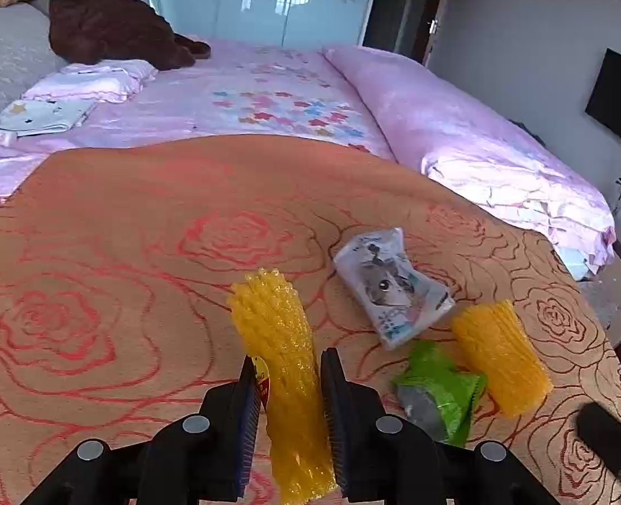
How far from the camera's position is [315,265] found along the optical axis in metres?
0.237

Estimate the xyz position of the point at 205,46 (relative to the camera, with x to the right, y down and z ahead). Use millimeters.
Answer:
(-486, -1013, 1403)

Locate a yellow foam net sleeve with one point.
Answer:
(281,351)

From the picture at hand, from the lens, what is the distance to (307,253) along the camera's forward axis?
24.3 cm

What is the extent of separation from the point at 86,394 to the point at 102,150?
0.853 feet

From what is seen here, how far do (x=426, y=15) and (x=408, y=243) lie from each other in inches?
156.70

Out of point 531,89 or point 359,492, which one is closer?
point 359,492

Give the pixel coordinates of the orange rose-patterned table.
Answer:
[65,307]

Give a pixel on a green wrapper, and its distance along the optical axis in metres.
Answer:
(443,394), 0.152 metres

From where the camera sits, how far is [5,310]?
0.467 ft

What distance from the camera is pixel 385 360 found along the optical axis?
0.190m

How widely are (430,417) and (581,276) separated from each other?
45.08 inches

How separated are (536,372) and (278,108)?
0.900 meters

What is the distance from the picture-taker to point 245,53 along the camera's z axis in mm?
1598

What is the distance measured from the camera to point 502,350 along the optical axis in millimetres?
186

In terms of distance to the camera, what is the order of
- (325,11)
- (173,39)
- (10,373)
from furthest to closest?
(325,11), (173,39), (10,373)

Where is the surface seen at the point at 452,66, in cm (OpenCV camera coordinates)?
(157.8, -206.7, 317.7)

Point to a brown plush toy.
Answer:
(110,21)

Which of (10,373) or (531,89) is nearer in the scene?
(10,373)

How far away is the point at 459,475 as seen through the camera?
60mm

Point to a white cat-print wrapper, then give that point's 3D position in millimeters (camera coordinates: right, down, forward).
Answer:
[392, 289], at (47, 21, 194)

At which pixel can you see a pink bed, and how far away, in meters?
(288, 100), 0.982 meters

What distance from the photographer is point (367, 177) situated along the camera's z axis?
37.9cm
